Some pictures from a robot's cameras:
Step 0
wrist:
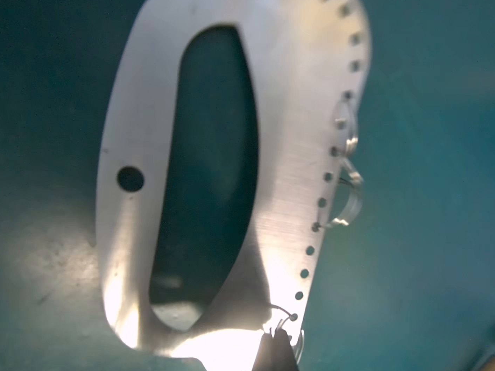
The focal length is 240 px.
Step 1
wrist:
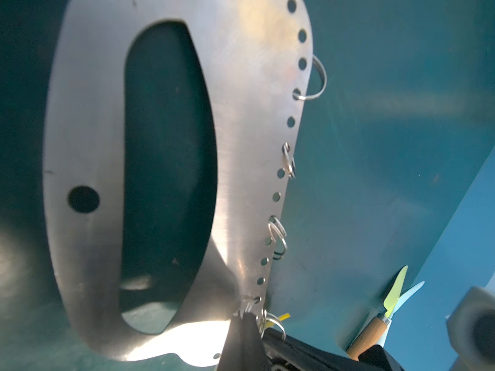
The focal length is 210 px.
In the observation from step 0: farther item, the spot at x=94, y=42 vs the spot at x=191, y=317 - The spot at x=191, y=317
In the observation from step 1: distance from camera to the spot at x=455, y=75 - 20.8 centimeters
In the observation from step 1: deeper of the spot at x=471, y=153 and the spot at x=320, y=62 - The spot at x=471, y=153
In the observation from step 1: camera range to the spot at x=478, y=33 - 20.5 centimeters
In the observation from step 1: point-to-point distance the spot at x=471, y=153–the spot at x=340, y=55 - 42.1 centimeters
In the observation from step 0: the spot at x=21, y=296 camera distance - 8.7 centimeters
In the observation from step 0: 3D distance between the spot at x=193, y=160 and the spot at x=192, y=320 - 7.1 centimeters
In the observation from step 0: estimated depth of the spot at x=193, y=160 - 9.3 centimeters
